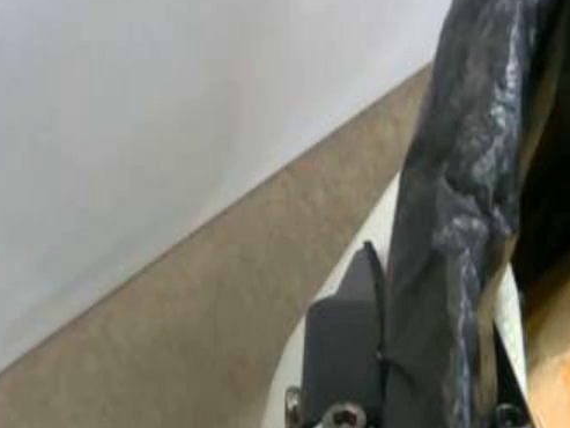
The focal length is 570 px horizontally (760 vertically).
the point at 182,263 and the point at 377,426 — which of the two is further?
the point at 182,263

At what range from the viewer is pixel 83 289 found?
504 millimetres

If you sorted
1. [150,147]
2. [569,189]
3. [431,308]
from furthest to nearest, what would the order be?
[150,147], [569,189], [431,308]

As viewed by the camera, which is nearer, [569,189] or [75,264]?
[569,189]

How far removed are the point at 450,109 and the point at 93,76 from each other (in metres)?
0.33

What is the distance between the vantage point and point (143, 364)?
0.51 metres

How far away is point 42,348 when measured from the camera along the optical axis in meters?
0.51

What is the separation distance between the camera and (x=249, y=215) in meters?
0.57

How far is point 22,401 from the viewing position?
491 millimetres

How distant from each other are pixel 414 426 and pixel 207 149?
0.43 meters

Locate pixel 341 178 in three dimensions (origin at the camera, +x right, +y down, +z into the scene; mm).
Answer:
(61, -28, 603)

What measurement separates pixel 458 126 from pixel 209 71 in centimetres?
36.6

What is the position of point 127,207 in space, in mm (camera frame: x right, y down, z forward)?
(-129, -3, 485)

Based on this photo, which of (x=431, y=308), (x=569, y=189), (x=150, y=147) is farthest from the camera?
(x=150, y=147)

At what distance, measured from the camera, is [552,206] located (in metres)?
0.22

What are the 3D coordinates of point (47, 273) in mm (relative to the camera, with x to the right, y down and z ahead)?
(-187, 36, 467)

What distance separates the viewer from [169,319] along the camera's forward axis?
1.740 ft

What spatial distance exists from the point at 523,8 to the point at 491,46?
10 millimetres

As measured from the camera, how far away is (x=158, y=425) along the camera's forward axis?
0.50 metres

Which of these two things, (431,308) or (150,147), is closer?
(431,308)

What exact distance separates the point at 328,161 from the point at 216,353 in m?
0.20

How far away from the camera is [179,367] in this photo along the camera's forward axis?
0.52 m

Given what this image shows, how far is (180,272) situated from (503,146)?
46.9cm
